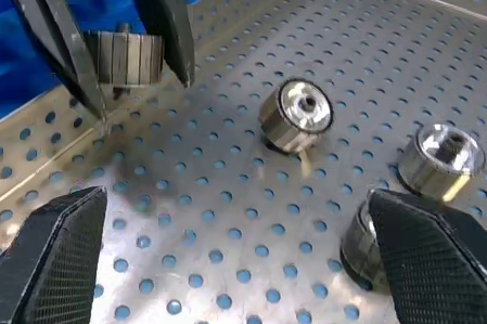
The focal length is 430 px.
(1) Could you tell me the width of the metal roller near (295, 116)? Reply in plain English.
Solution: Around 0.041 m across.
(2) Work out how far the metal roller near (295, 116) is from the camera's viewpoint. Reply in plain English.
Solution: Estimated at 0.222 m.
